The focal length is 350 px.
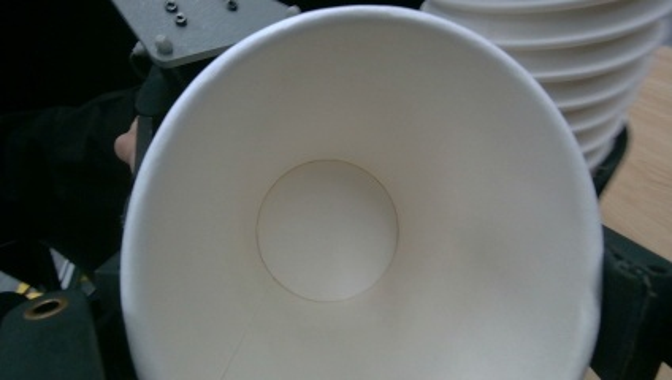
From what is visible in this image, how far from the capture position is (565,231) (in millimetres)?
69

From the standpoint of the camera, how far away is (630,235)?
25.6 cm

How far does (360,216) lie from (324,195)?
1.4cm

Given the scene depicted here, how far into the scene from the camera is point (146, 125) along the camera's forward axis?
165mm

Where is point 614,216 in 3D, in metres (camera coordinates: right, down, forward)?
(0.220, 0.021, 0.270)

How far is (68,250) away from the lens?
0.39 metres

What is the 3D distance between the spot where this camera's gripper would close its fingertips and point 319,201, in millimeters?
15

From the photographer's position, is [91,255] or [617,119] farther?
[91,255]

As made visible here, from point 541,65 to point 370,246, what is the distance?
0.284 feet

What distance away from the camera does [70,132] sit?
284mm

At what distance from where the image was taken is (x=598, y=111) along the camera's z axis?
12.8 centimetres

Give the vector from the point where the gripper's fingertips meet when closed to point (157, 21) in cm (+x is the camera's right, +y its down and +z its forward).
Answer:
(-8.1, -7.5, 2.7)

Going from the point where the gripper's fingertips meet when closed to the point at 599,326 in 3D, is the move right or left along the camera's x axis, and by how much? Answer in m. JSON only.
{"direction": "right", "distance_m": 0.044}

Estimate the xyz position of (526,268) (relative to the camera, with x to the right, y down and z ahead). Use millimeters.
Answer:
(43, 18, 76)

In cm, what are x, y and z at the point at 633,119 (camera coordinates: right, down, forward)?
(29.8, -7.0, 34.2)

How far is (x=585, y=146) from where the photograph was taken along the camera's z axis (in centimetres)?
13.8

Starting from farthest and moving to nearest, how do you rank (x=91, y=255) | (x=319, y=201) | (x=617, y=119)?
(x=91, y=255) → (x=617, y=119) → (x=319, y=201)

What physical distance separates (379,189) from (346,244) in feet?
0.07

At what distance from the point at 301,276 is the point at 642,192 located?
1.022 feet

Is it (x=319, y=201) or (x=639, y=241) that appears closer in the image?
(x=319, y=201)

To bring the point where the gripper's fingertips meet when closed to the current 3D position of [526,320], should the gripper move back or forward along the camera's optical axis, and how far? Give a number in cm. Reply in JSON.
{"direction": "back", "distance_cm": 3.7}

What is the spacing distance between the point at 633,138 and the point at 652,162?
0.04 metres

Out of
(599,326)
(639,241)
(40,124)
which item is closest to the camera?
(599,326)

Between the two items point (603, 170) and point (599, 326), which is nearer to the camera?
point (599, 326)

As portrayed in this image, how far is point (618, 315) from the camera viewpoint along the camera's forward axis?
0.06m

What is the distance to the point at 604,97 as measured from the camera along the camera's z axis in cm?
12.3

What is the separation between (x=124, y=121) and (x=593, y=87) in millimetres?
297
